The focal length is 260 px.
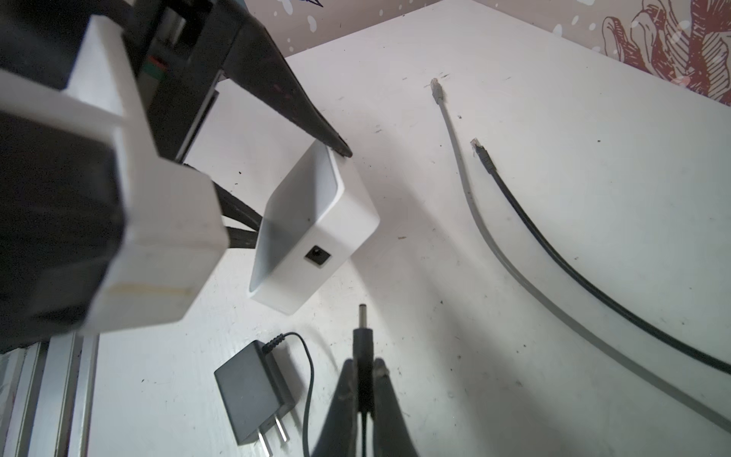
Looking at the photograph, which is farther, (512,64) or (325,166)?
(512,64)

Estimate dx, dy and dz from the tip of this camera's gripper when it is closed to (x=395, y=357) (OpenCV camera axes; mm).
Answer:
(25, 46, 104)

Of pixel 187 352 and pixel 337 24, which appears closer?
pixel 187 352

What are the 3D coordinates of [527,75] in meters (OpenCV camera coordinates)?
(0.242, -0.206, 0.378)

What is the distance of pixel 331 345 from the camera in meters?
0.208

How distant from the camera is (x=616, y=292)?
8.13 inches

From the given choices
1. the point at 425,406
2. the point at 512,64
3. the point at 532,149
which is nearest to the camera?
the point at 425,406

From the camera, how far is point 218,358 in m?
0.211

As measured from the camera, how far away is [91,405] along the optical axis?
0.203 m

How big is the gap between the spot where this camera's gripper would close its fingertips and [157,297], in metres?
0.068

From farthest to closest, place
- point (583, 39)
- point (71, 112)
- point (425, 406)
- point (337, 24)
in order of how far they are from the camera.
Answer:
point (337, 24) → point (583, 39) → point (425, 406) → point (71, 112)

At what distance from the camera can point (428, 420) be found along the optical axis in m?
0.175

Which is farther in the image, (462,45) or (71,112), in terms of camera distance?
(462,45)

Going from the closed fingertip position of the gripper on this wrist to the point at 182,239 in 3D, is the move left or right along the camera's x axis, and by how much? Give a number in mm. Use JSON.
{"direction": "left", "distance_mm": 38}

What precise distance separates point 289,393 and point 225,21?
0.209 m

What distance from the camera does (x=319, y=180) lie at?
127mm

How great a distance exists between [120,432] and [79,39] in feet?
0.800

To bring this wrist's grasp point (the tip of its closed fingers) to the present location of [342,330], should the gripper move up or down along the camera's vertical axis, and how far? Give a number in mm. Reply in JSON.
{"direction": "down", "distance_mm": 32}

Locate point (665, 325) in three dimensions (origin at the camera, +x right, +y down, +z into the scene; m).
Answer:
(0.225, 0.071, 0.191)

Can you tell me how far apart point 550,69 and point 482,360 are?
409 millimetres

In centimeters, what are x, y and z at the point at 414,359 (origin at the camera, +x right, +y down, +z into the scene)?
(3.8, 9.6, 19.6)

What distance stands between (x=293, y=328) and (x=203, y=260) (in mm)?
175

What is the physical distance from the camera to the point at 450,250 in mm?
241

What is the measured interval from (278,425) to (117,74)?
0.204 m

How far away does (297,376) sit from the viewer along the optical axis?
7.80 inches

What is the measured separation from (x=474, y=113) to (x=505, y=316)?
25.4cm

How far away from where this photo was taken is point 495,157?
298 mm
